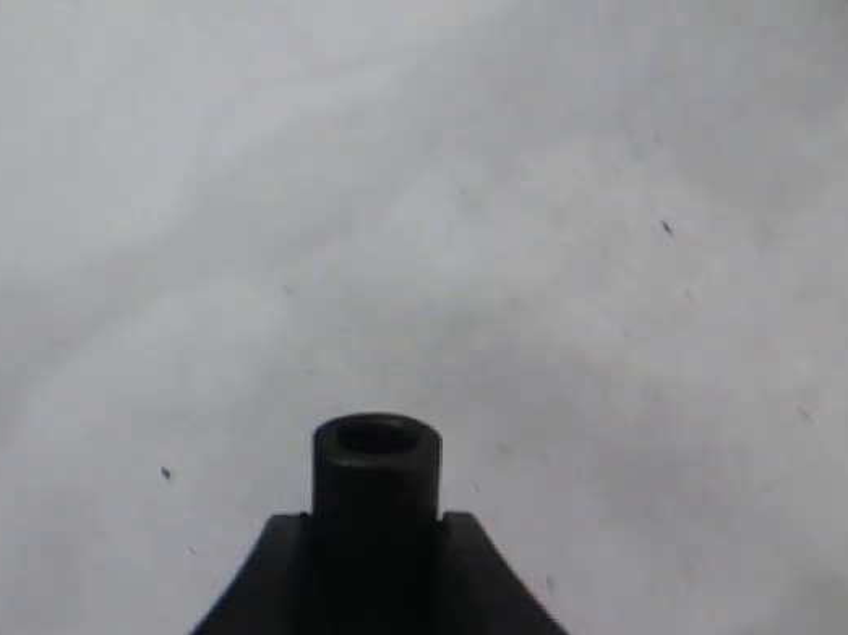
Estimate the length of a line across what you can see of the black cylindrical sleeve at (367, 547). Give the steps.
Actual size ≈ 1.7 cm
Edge pixels: (310, 545), (435, 550)
Size in pixels = √((435 − 310)² + (550 − 545)²) = 125 px
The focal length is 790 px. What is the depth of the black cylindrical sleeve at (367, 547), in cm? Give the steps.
Depth = focal length × actual size ÷ size in pixels = 790 × 1.7 ÷ 125 = 10.7 cm
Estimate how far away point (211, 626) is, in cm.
8.4
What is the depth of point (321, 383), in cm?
26.5
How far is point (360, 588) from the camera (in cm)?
10.4
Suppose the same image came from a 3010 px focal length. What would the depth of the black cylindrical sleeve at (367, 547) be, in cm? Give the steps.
Depth = focal length × actual size ÷ size in pixels = 3010 × 1.7 ÷ 125 = 40.9 cm
